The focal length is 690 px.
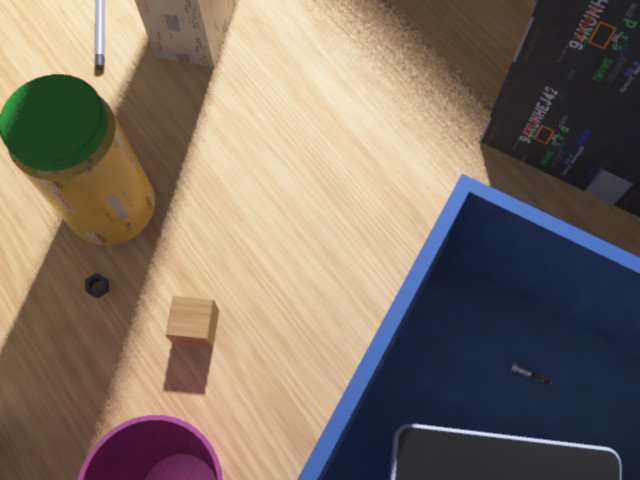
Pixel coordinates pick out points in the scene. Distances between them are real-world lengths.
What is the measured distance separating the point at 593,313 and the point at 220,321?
27.5 cm

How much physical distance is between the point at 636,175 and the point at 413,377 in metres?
0.226

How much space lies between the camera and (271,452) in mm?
491

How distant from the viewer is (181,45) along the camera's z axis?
59.2 cm

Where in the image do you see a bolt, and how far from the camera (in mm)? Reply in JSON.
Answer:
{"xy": [529, 373], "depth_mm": 502}

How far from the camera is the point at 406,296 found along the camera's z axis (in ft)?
1.342

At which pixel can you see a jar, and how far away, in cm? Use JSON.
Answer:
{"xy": [77, 158], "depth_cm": 42.9}

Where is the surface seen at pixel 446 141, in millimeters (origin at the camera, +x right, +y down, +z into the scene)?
(108, -84, 585)

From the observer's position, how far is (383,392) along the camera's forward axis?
50.4 cm

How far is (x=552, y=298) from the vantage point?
0.505 metres

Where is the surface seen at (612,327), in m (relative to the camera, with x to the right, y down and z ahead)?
(0.211, 0.063, 0.495)

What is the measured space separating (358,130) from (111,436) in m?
0.320

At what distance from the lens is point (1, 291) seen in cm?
53.7

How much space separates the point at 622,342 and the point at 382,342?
0.218 metres

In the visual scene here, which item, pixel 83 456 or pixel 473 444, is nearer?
pixel 473 444

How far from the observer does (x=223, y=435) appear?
1.626 feet

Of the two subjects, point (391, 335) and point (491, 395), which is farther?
point (491, 395)

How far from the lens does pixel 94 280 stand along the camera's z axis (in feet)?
1.756

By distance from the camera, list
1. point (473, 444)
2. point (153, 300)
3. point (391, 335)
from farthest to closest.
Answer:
point (153, 300) → point (473, 444) → point (391, 335)
